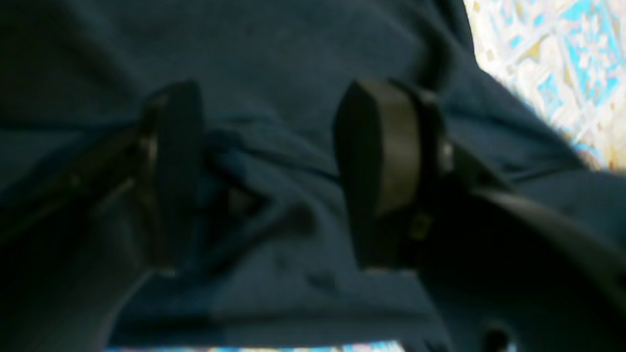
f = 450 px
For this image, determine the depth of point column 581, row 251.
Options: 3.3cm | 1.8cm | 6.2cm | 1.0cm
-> 6.2cm
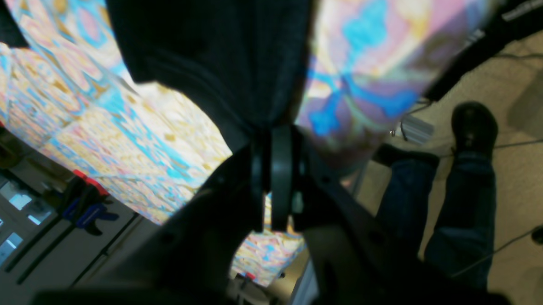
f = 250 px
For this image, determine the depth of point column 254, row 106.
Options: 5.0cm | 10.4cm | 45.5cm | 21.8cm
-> 10.4cm
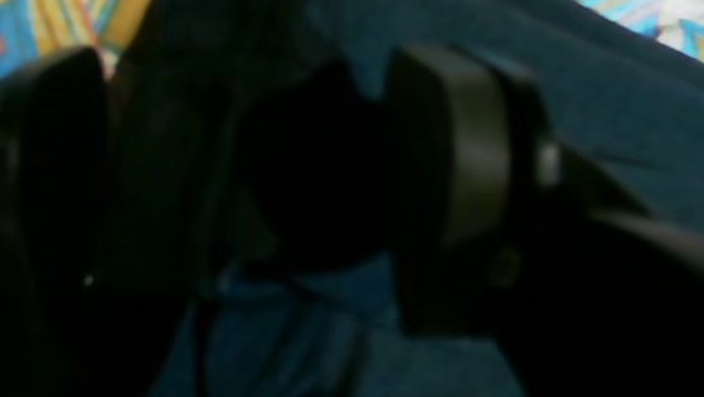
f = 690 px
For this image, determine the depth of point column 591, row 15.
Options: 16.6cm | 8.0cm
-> 16.6cm
